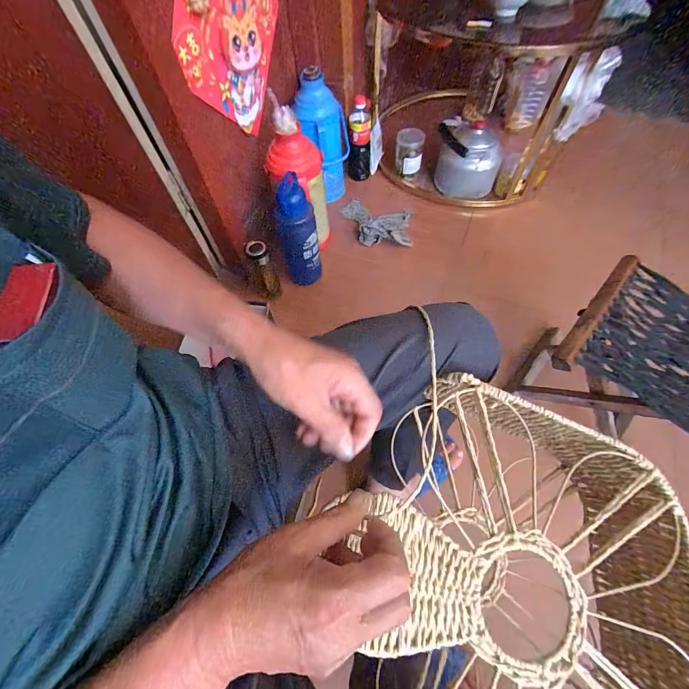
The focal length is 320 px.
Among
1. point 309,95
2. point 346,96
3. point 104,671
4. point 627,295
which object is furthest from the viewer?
point 346,96

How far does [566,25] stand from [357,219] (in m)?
0.73

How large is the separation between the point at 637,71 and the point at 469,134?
404mm

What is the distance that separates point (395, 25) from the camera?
87.1cm

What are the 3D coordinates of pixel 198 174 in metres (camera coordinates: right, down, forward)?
(-0.358, -0.415, 0.785)

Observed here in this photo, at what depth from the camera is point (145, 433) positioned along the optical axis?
26.3 cm

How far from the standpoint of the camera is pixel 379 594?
0.20m

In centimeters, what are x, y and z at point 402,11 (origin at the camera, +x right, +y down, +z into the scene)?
(14.6, -83.3, 80.3)

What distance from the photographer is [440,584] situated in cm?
26.7

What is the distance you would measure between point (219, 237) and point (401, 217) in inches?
23.44

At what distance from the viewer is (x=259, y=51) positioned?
2.671 ft

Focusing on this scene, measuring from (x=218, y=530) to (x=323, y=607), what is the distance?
15.2cm

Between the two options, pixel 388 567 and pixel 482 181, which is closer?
pixel 388 567

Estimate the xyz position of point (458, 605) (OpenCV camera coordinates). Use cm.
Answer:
(9.4, 21.4, 26.2)

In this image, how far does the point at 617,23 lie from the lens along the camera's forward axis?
2.409 feet

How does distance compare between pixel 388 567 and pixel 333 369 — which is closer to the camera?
pixel 388 567

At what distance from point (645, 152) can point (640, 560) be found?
3.504 ft

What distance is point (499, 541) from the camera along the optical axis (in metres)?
0.28

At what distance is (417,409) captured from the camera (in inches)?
16.32

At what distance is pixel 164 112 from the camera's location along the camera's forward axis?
2.182ft

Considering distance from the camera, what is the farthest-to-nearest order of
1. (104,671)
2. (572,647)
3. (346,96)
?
(346,96) > (572,647) > (104,671)

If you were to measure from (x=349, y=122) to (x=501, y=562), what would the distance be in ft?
3.97
